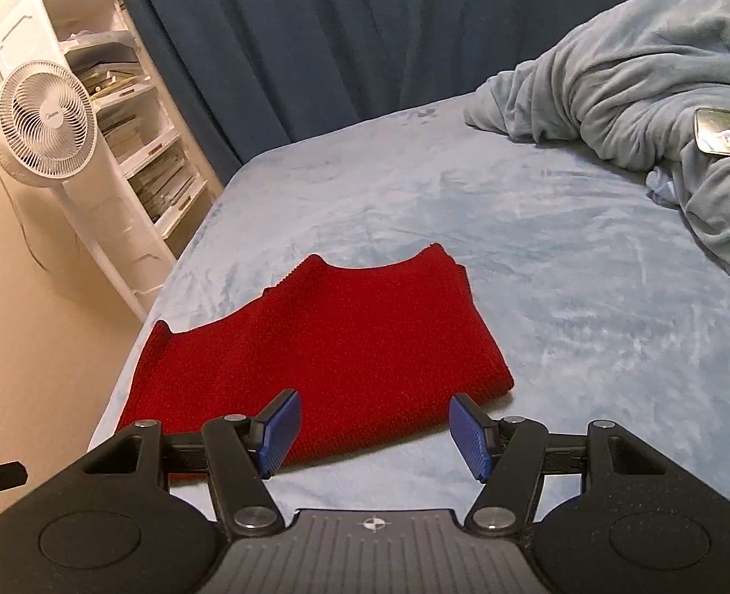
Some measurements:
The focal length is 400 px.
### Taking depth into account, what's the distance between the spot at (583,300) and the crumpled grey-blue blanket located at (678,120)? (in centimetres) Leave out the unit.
33

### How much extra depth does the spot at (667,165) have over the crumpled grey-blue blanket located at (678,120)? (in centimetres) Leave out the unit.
9

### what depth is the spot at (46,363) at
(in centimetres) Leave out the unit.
86

